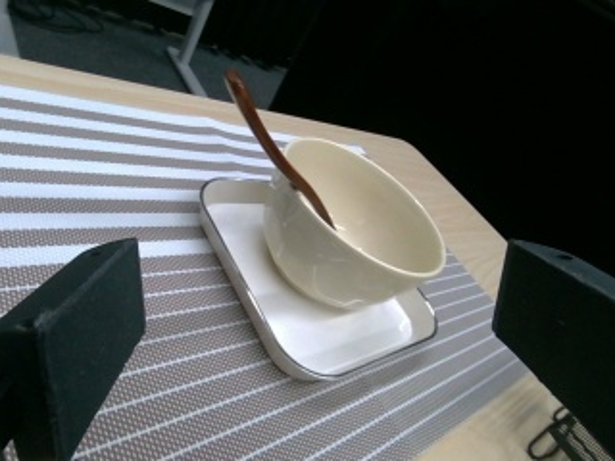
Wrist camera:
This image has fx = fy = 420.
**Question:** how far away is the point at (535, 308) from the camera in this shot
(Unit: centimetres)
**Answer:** roughly 8.9 centimetres

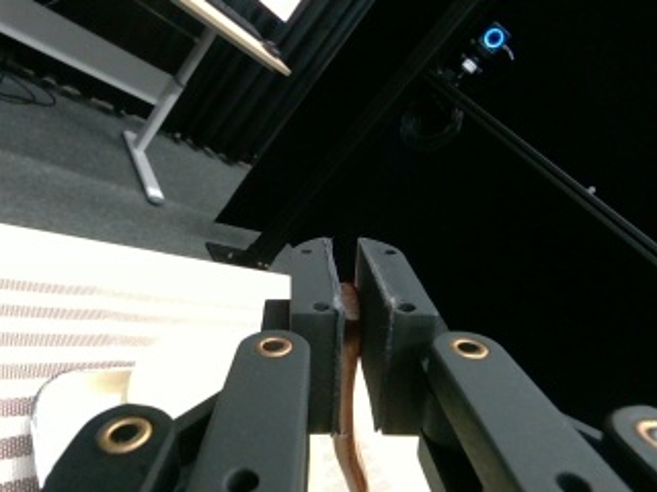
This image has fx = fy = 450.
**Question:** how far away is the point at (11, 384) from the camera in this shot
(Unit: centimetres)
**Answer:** roughly 23.8 centimetres

